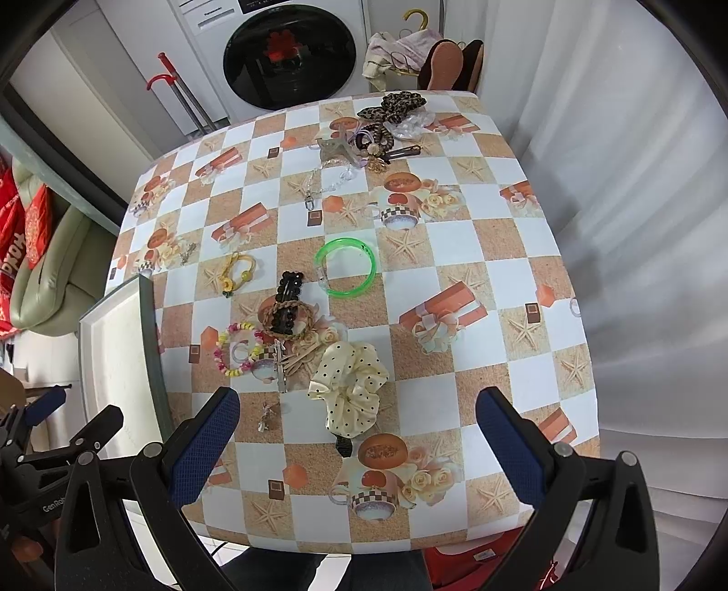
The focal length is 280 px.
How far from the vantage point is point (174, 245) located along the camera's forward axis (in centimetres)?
38.7

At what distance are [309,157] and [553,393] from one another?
1.591 ft

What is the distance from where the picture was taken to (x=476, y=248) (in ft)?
1.081

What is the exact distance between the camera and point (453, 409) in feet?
0.920

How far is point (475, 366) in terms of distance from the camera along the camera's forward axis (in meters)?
0.290

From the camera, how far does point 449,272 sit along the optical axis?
1.065 feet

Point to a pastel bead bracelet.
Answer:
(239,348)

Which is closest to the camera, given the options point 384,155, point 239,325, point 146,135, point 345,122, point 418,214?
point 239,325

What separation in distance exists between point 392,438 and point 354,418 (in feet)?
0.169

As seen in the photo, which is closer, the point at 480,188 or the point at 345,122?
the point at 480,188

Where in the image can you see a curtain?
[637, 227]

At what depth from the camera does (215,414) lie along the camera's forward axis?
0.284 ft

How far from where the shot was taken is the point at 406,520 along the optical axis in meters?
0.242

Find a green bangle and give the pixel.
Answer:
(346, 268)

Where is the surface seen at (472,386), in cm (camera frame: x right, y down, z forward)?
(12.7, 8.3, 28.5)

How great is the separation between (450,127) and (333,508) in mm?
589

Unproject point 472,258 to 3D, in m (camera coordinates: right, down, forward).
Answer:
(0.143, -0.065, 0.326)

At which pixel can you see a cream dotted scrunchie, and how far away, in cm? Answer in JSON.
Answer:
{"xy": [348, 389], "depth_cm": 26.3}

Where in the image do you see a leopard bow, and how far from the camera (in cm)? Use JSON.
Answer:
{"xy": [402, 104], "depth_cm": 36.4}

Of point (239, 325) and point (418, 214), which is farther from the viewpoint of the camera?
point (418, 214)

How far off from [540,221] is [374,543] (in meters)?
0.474

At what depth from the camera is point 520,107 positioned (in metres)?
0.497
